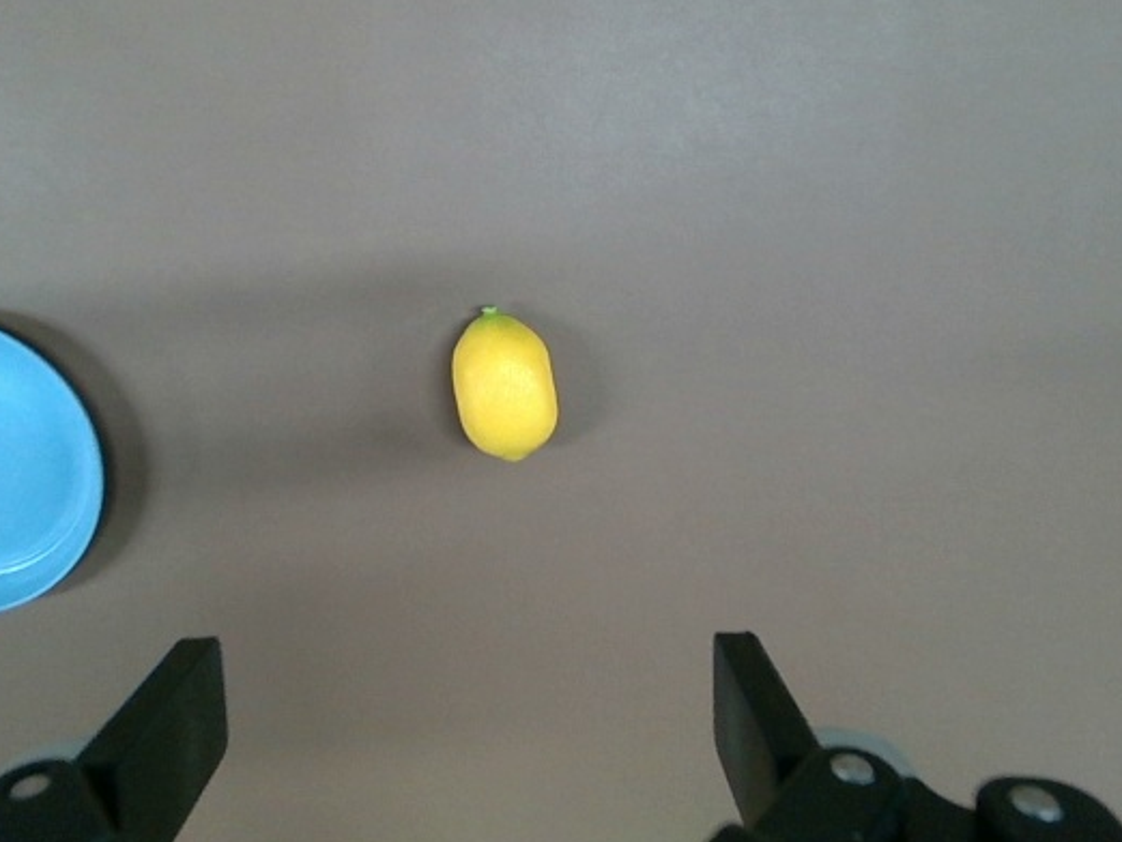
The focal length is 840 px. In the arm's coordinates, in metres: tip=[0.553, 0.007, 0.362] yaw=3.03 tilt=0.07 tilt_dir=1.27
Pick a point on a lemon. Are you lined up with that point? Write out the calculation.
Lemon: pixel (506, 385)
Going straight down, the gripper lands at: (508, 342)
Gap right in the picture ≈ -0.002 m
Gap up in the picture ≈ -0.022 m
Picture right, in the arm's axes = (cos(yaw), sin(yaw)) = (cos(3.03), sin(3.03)) = (-0.994, 0.111)
Picture up, in the arm's axes = (-sin(yaw), cos(yaw)) = (-0.111, -0.994)
Move = gap right * picture right + gap up * picture up = -0.002 * (-0.994, 0.111) + (-0.022) * (-0.111, -0.994) = (0.004, 0.022) m
Goal = tip + move = (0.553, 0.007) + (0.004, 0.022) = (0.557, 0.029) m
Distance to move = sqrt(0.004^2 + 0.022^2) = 0.022 m
Lined up (within 0.02 m)? 0.022 >= 0.02, so no
